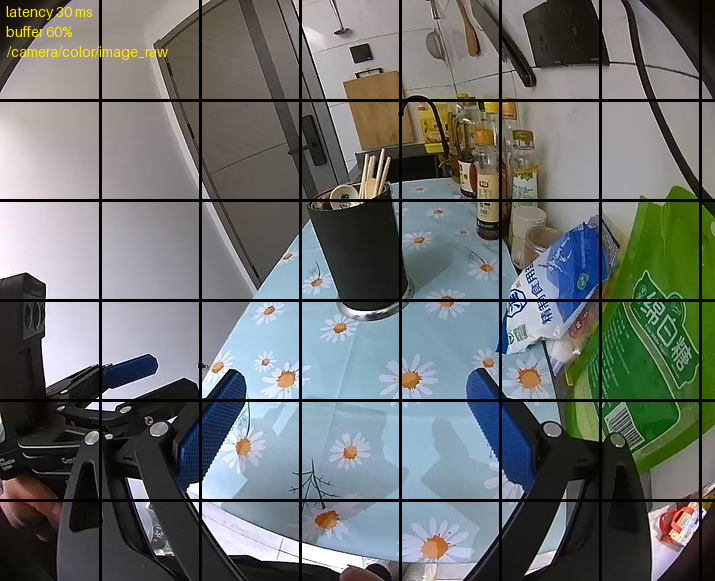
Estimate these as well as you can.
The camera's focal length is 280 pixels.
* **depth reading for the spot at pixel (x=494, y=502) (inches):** 6.4
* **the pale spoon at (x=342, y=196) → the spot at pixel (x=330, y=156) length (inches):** 41.9
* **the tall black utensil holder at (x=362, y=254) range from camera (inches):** 12.9
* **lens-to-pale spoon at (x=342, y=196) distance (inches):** 14.7
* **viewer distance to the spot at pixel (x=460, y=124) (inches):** 20.6
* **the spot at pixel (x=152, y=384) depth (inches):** 44.1
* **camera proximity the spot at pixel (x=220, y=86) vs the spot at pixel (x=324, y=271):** spot at pixel (x=324, y=271)
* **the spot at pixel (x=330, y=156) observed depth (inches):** 49.8
